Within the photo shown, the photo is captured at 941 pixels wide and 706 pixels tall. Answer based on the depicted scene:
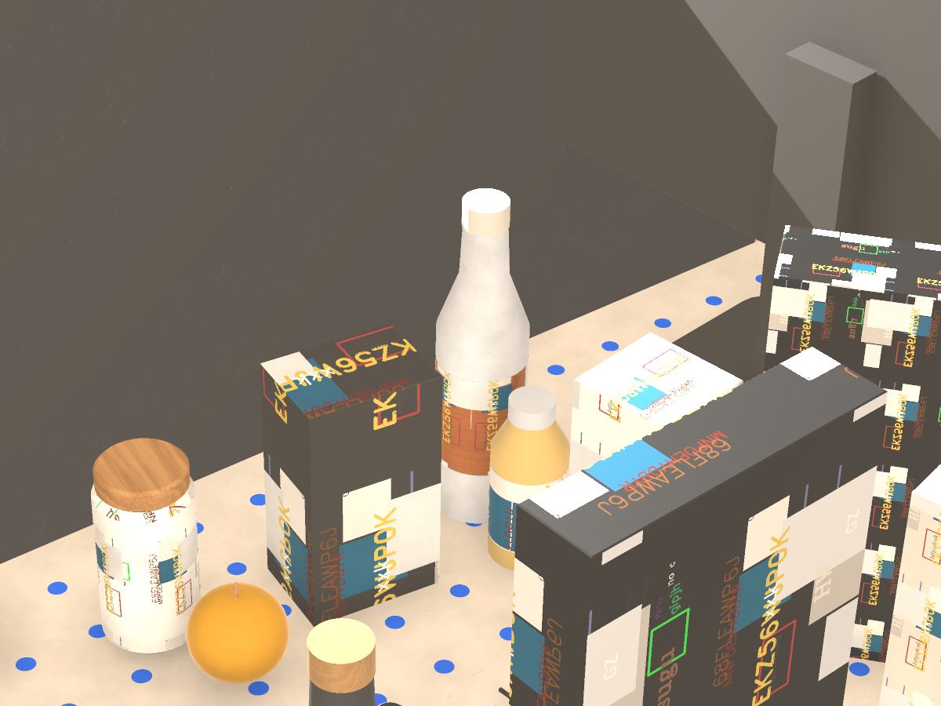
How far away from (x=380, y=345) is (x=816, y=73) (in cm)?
33.1

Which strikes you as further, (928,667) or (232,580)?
(232,580)

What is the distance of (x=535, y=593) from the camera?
1.169 m

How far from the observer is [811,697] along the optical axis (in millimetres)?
1327

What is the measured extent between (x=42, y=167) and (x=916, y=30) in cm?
59.4

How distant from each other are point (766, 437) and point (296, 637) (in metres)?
0.434

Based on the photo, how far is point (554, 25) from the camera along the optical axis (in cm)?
176.4

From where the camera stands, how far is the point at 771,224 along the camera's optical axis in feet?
5.403

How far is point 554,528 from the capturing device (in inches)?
44.82

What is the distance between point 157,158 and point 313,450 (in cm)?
36.5

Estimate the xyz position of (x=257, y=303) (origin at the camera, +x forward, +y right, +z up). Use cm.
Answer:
(186.4, -16.2, 3.7)

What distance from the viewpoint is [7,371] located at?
1.742m

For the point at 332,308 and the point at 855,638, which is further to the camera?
the point at 332,308

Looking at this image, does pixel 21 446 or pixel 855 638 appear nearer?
pixel 855 638

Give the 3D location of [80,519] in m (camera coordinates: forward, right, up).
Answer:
(1.855, -0.295, -0.126)

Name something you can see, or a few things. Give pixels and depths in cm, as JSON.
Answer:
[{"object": "jar", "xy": [145, 544], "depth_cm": 145.3}]

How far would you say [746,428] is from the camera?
1205mm

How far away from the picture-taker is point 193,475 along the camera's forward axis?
190.8 centimetres
